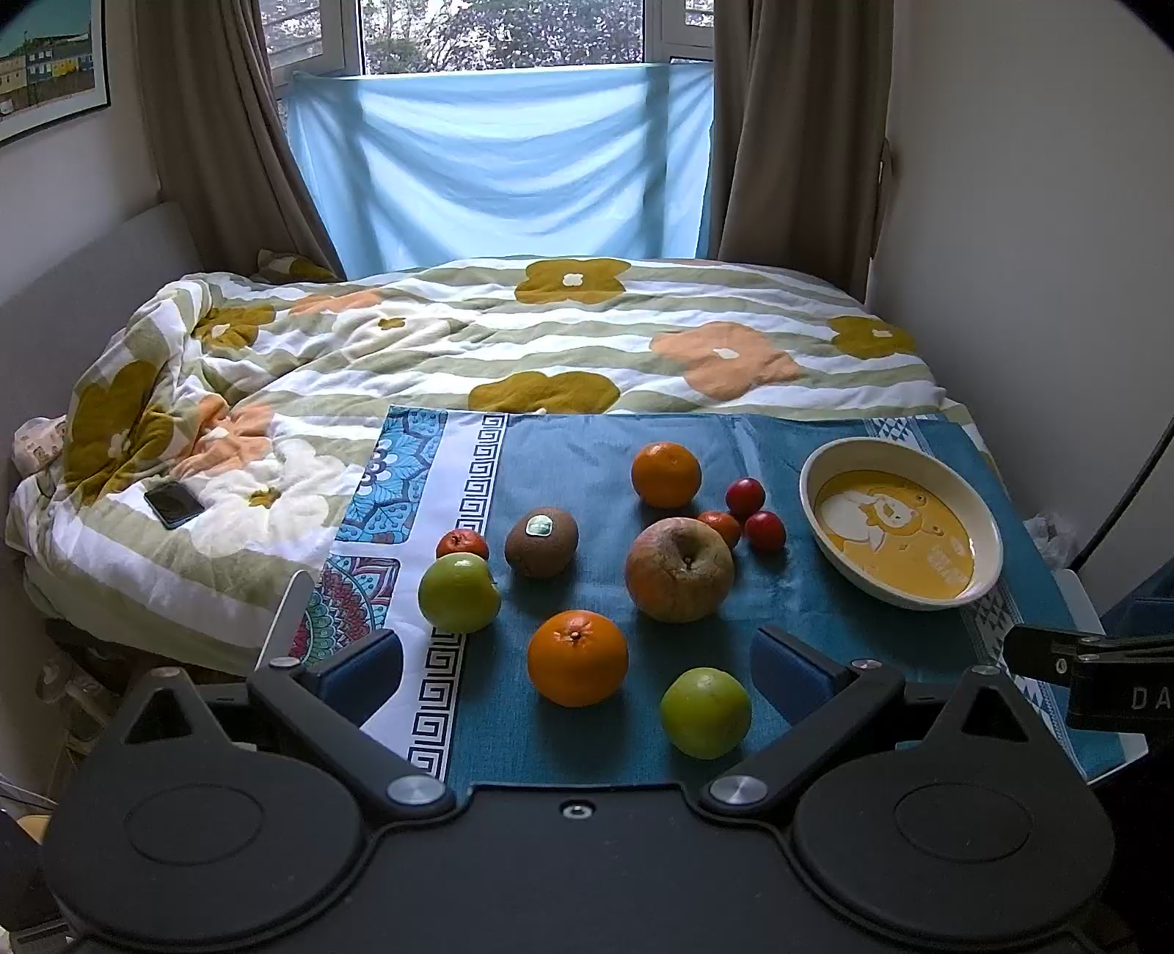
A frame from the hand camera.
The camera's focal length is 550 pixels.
[request] Placing cropped thumbnails of the kiwi and the phone side by side in their original left-to-right order, which would be at the left end, the kiwi or the phone?
Options: the phone | the kiwi
[reply] the phone
[request] Which direction of camera yaw, left or right, would take the phone farther from the middle of the image?
Options: left | right
[reply] right
